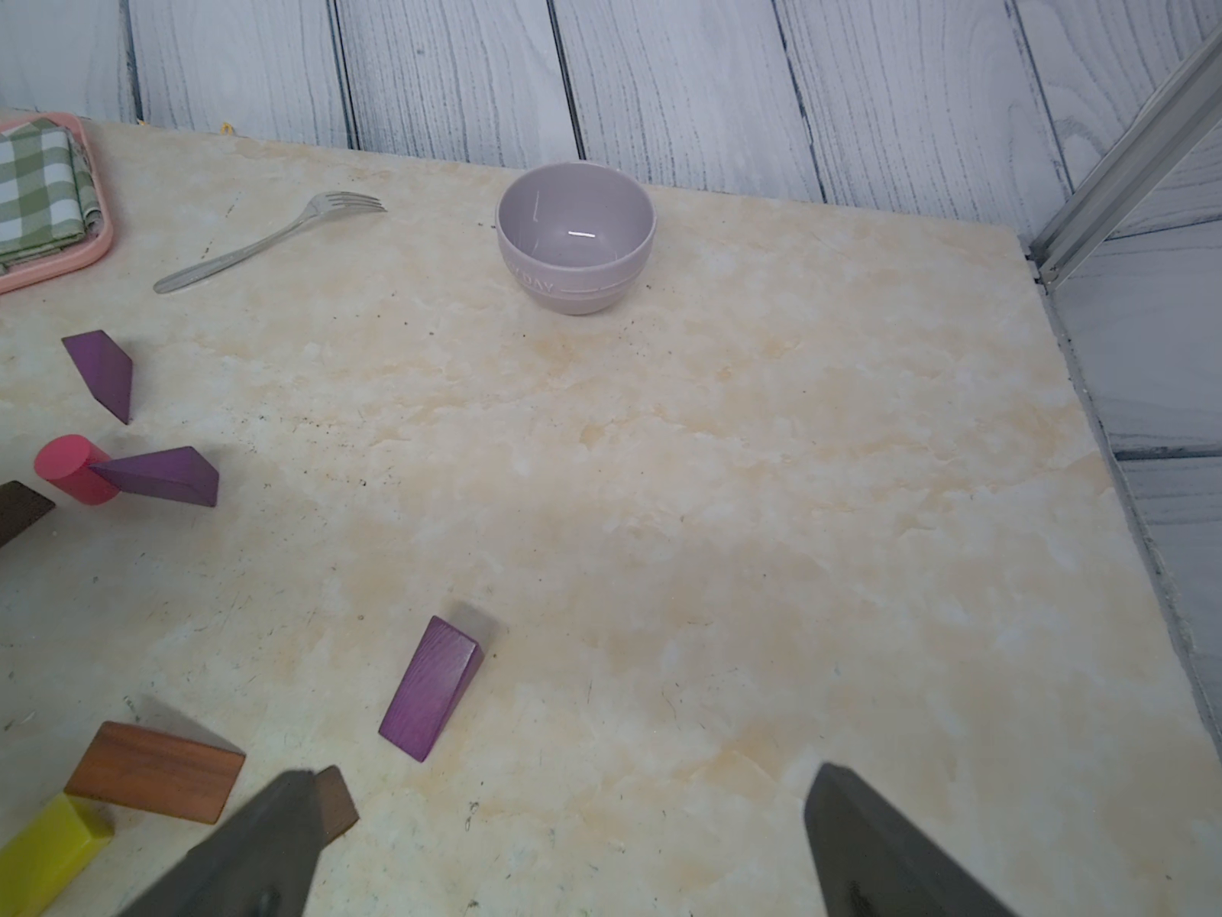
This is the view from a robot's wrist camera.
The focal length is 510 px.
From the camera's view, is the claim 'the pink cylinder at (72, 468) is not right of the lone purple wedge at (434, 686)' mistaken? no
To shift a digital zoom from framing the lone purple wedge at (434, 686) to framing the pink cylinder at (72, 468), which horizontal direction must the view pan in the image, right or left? left
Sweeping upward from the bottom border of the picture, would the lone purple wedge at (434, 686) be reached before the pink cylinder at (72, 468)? yes
